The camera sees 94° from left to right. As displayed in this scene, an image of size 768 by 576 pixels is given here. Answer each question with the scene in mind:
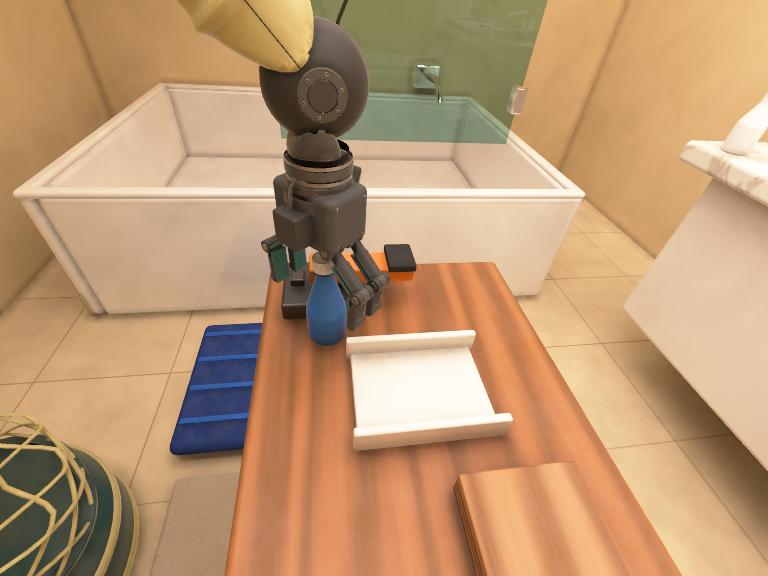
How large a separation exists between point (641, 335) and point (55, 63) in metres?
3.210

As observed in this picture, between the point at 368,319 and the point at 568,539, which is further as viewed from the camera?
the point at 368,319

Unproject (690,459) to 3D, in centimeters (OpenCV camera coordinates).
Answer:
(105.5, 59.1, 123.8)

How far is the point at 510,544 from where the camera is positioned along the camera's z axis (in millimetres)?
298

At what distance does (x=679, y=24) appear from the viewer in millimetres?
1970

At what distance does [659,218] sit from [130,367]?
9.165ft

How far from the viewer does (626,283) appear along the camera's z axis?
6.468 feet

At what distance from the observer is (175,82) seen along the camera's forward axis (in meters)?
2.252

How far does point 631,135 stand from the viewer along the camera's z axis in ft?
7.557

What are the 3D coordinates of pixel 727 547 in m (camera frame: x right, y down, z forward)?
(0.998, 0.754, 1.045)

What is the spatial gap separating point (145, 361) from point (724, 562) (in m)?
1.971

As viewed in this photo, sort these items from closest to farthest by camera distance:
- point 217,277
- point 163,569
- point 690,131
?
point 163,569 < point 217,277 < point 690,131

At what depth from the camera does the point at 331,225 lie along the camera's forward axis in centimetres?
32.9

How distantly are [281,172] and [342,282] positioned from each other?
2.275 metres

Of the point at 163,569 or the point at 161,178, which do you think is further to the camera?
the point at 161,178

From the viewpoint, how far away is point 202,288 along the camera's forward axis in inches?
59.18

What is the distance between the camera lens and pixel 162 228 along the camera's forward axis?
4.268 ft

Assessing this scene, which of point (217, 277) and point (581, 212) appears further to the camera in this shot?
point (581, 212)

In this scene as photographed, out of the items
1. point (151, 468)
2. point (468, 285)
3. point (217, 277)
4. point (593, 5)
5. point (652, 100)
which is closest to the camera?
point (468, 285)

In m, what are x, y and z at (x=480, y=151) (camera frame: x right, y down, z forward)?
(0.618, -0.874, 2.302)

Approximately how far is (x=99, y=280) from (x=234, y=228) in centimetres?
59.3

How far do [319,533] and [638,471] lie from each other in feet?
4.312

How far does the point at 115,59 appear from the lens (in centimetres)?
213.5
